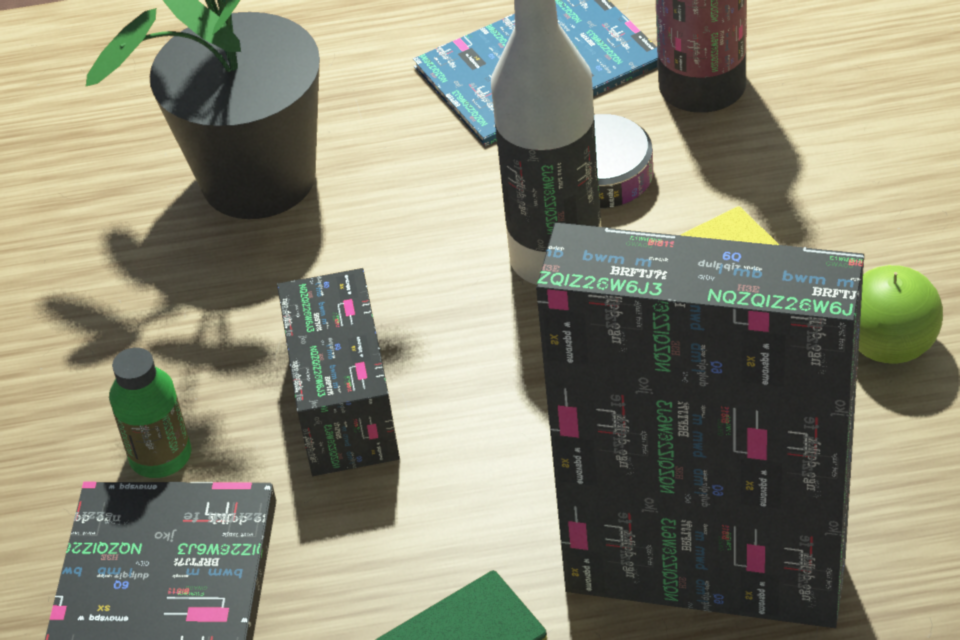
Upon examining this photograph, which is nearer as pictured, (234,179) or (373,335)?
(373,335)

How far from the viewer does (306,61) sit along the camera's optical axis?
1.788m

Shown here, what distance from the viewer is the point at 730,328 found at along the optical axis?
1.323 metres

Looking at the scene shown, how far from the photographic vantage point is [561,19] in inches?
77.75

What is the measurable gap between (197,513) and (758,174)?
555 millimetres

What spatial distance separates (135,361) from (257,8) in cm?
53.5

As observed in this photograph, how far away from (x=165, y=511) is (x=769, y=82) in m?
0.659

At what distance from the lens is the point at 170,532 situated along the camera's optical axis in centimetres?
160.5

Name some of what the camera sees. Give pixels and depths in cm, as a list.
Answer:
- box (701, 418): 139.1 cm

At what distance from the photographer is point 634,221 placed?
1.810m

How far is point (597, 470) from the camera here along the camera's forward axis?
1.454 metres

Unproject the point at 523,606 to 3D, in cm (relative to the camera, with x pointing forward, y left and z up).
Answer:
(151.9, -3.0, -19.7)

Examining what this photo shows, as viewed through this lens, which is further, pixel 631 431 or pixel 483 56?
pixel 483 56

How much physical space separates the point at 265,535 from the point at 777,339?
0.460 metres

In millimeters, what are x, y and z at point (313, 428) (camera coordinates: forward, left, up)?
(1617, 122, -79)

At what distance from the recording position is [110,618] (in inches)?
61.33

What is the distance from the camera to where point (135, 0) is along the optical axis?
2.060 metres

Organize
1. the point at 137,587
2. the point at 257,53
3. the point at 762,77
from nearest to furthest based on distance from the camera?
the point at 137,587 < the point at 257,53 < the point at 762,77
